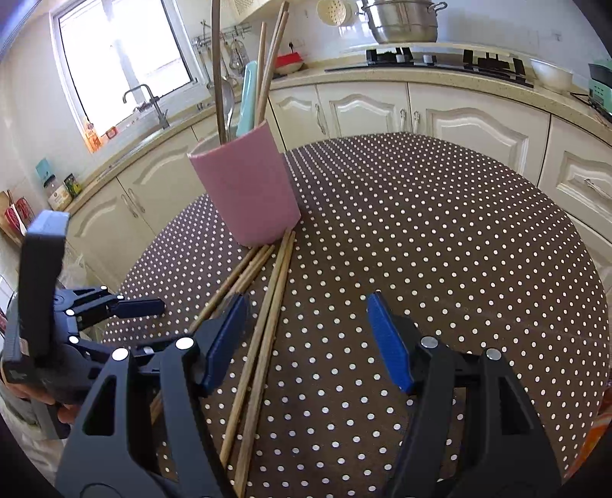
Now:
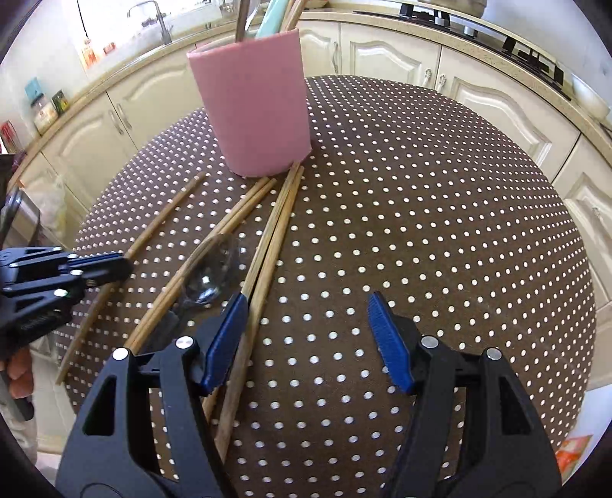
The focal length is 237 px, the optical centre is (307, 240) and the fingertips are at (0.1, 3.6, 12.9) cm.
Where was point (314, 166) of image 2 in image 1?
[304, 229]
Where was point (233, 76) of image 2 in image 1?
[226, 170]
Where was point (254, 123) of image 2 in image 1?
[247, 207]
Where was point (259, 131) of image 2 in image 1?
[253, 212]
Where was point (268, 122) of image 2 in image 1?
[258, 204]
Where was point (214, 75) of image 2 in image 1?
[210, 171]
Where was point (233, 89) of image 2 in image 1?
[226, 184]
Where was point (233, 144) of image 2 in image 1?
[235, 222]
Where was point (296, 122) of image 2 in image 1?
[280, 198]
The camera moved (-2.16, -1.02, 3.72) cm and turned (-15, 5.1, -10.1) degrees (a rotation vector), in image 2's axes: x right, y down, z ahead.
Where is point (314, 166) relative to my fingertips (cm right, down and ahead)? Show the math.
Match in image 1: (304, 229)
Lens distortion: small
Without the rotation = (304, 229) rotated by (15, -5.1, 10.1) degrees = (290, 162)
Parallax in x = 290 - 314 = -24 px
Pixels from centre = 290 - 307 = -17 px
Depth = (focal length * move right - pixels from centre * move ahead) / parallax = (237 * (-2.16) - (-17) * 3.72) / (-24) = (-511.92 - (-63.24)) / (-24) = -448.68 / (-24) = 18.7 cm
Right of the camera ~ 0.6 cm
Down from the camera ~ -6.1 cm
Offset = (right, down, depth) - fingertips = (0.6, -6.1, 18.7) - (0.1, 3.6, 12.9) = (0.5, -9.7, 5.8) cm
Would the fingertips close on that exact spot? no
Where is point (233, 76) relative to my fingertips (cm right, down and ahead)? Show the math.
Match in image 1: (226, 170)
Lens distortion: too large to triangulate
Depth ~ 11.2 cm
Right of the camera ~ -4.4 cm
Down from the camera ~ -9.8 cm
Offset = (right, down, depth) - fingertips = (-4.4, -9.8, 11.2) - (0.1, 3.6, 12.9) = (-4.5, -13.4, -1.7) cm
Would the fingertips close on that exact spot? no
